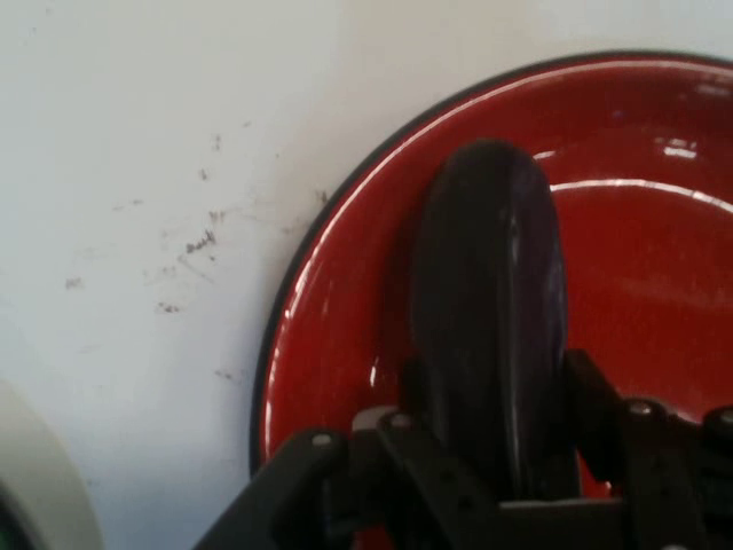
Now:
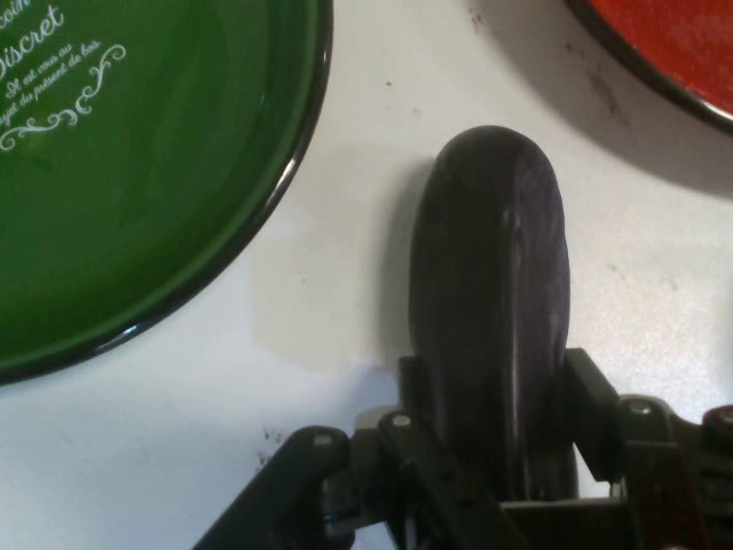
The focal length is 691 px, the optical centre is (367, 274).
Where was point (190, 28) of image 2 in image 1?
out of view
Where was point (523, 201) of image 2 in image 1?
moved
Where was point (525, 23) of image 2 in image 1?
out of view
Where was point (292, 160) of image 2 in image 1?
out of view
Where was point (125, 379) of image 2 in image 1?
out of view
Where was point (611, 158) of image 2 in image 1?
out of view
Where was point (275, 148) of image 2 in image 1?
out of view
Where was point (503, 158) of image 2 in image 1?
moved
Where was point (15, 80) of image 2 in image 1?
out of view
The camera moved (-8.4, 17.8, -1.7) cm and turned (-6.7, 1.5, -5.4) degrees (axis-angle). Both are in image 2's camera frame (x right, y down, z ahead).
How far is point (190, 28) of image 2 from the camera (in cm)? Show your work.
Match in image 1: out of view, so can't triangulate
Estimated depth ≈ 23.9 cm
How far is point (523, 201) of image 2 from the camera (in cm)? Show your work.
Match in image 1: it moved, so can't triangulate
Estimated depth ≈ 18.4 cm
